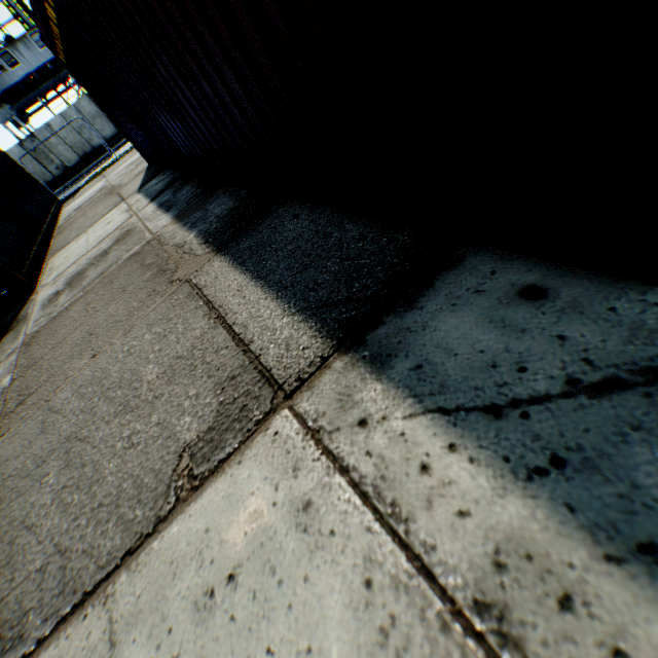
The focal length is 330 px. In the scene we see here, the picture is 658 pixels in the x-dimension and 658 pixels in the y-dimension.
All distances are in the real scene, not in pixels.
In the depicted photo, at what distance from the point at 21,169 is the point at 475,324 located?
18.7m

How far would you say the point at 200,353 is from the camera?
211cm

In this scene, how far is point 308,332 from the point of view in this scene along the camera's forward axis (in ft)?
5.76

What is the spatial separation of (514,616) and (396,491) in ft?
1.30

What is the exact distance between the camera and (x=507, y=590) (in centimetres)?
82

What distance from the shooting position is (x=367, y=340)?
1.53 metres

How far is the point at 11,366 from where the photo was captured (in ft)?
12.2

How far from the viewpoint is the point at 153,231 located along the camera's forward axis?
14.9 ft

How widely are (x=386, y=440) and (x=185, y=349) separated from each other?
159 cm

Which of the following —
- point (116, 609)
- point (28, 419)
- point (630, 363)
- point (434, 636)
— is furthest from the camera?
point (28, 419)

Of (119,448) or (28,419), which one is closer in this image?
(119,448)

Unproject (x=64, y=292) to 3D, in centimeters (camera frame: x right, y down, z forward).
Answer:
(-380, -52, 472)

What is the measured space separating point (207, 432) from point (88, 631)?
815 millimetres

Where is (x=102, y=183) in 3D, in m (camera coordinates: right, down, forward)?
(-8.47, -5.44, 12.30)

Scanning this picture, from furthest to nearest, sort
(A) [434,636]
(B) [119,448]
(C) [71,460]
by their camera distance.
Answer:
(C) [71,460] > (B) [119,448] > (A) [434,636]

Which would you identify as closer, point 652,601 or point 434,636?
point 652,601

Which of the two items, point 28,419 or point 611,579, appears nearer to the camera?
point 611,579

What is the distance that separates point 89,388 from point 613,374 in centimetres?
311

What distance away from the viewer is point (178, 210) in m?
4.64

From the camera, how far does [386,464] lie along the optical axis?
3.76 feet

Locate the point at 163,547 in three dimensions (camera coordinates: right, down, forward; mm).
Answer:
(-675, 894, 1347)

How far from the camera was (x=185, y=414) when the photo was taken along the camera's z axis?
1.80 meters

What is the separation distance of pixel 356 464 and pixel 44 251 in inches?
383
